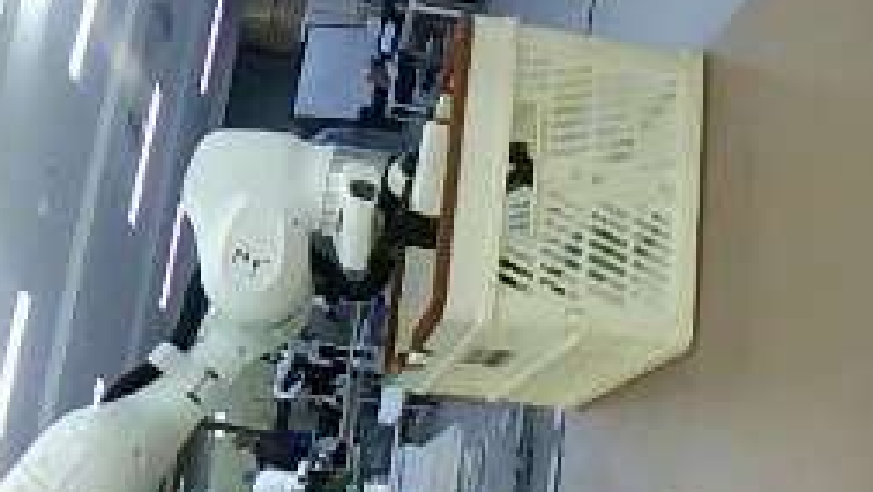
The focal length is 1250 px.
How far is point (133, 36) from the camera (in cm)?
496.3
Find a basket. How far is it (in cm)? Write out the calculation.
Location: (562, 285)
Edge pixels: (448, 203), (694, 246)
Apparent size = √((694 − 448)² + (246 − 203)²) = 250 px
True size ≈ 19.5 cm
Distance from the camera = focal length × true size / apparent size = 1250 × 19.5 / 250 = 97.5 cm
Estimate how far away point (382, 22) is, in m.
5.00
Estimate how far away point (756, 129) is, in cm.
86.4
